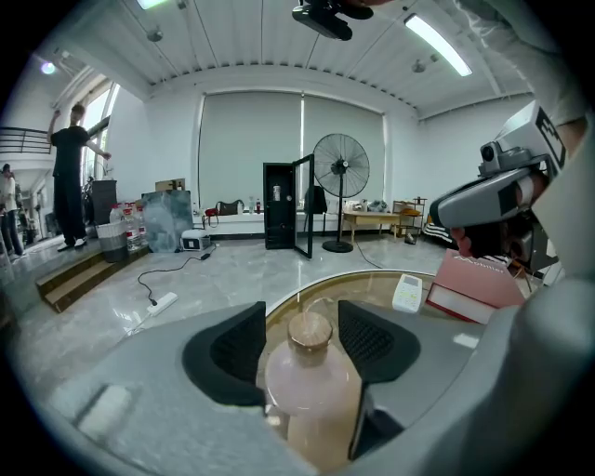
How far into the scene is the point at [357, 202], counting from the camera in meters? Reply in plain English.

The point at [357, 202] has a depth from the camera of 2.48 m.

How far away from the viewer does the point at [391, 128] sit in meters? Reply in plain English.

Looking through the camera, the point at [391, 128] is about 2.04 m away.

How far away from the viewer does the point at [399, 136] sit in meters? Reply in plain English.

The distance from the camera to the point at [399, 136] is 2.10 m.

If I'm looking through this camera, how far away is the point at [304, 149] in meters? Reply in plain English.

Judging by eye, the point at [304, 149] is 2.10 m from the camera.

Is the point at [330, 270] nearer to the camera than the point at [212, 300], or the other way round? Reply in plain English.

Comparing the point at [212, 300] and the point at [330, 270], the smaller distance from the camera belongs to the point at [212, 300].

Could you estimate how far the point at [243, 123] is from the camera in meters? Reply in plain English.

Seen from the camera, the point at [243, 123] lies at a depth of 1.81 m.

